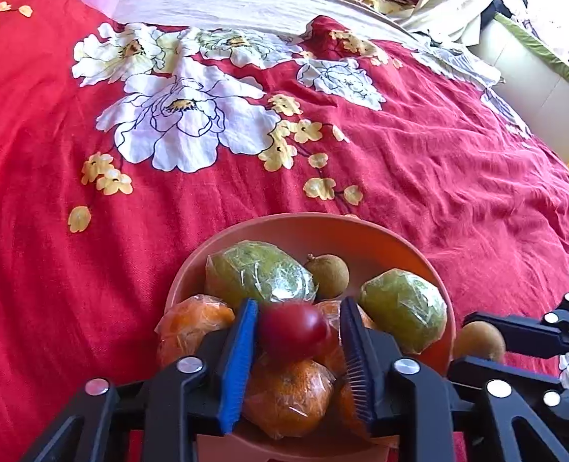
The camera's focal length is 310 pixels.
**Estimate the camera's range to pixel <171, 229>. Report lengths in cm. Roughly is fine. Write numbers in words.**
seventeen centimetres

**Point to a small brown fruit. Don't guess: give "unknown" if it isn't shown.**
<328, 270>

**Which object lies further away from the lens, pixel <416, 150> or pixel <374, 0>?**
pixel <374, 0>

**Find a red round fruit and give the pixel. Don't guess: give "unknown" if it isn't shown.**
<294, 328>

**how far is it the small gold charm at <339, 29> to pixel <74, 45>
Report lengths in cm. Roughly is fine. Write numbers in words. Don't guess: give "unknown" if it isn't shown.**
unknown

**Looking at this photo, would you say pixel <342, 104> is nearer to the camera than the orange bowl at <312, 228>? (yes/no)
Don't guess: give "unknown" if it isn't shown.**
no

